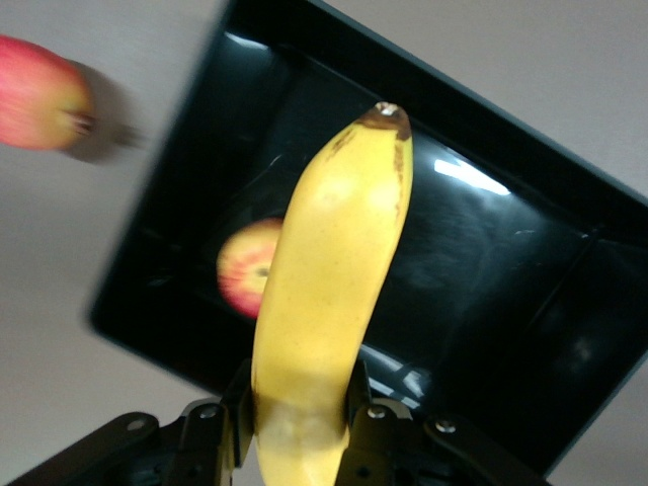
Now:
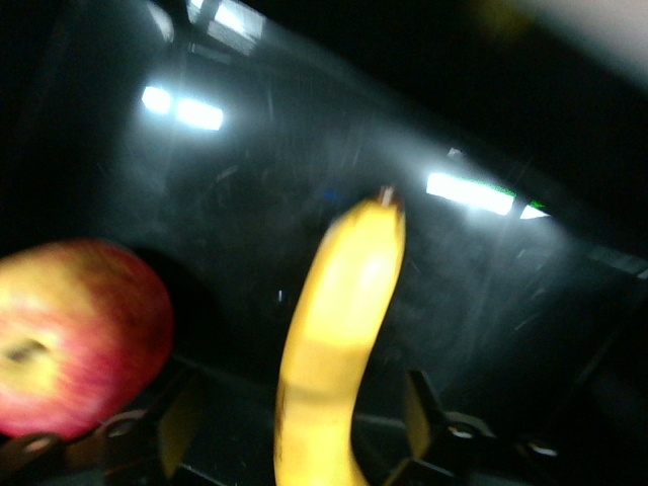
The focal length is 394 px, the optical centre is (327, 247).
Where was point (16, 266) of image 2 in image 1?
[257, 231]
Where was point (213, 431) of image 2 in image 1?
hidden
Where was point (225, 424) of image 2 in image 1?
hidden
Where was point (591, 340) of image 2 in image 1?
[555, 276]
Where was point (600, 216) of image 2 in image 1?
[561, 203]
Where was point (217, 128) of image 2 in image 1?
hidden
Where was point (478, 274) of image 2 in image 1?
[489, 237]
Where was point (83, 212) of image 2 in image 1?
[255, 201]
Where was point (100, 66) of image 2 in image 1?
[271, 115]
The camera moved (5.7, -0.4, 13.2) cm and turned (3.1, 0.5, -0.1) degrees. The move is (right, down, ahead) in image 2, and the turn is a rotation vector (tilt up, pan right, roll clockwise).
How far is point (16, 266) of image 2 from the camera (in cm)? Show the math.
Match in image 1: (257, 231)
Lens distortion: small
Corrected for the turn = (257, 231) rotated by (-3.1, -0.5, 0.1) degrees = (254, 252)
Parallax in x = 254 - 16 = 238 px
Pixels from centre = 254 - 327 = -73 px
Depth = (focal length * move right - pixels from centre * move ahead) / parallax = (394 * 5.7 - (-73) * 13.2) / 238 = (2245.8 - (-963.6)) / 238 = 3209.4 / 238 = 13.5 cm
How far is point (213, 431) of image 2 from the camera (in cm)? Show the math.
Match in image 1: hidden, so can't triangulate
Depth ~ 20.3 cm
